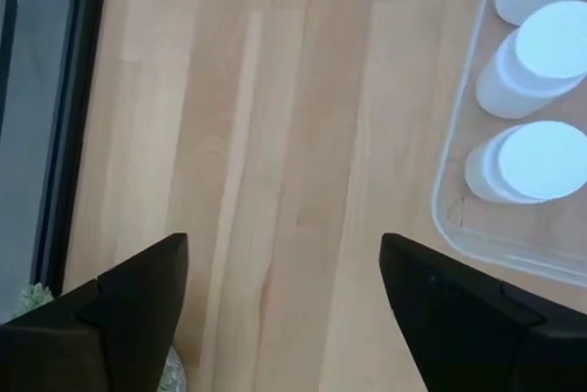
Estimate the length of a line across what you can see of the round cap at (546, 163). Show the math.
Real size ≈ 3.4 cm
Edges: (546, 121), (546, 199)
Apparent size = 199 − 121 = 78 px
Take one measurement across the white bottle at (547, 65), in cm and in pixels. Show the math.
Real size ≈ 3.9 cm
Edges: (516, 30), (570, 90)
Apparent size = √((570 − 516)² + (90 − 30)²) = 81 px
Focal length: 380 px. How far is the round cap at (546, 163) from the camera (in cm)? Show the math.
Distance from the camera = focal length × real size ÷ apparent size = 380 × 3.4 ÷ 78 = 16.6 cm
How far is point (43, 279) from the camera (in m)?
0.335
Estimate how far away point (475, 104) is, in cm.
24.0
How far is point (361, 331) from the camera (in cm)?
25.3
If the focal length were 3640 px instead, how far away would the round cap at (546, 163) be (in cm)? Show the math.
Distance from the camera = focal length × real size ÷ apparent size = 3640 × 3.4 ÷ 78 = 158.7 cm
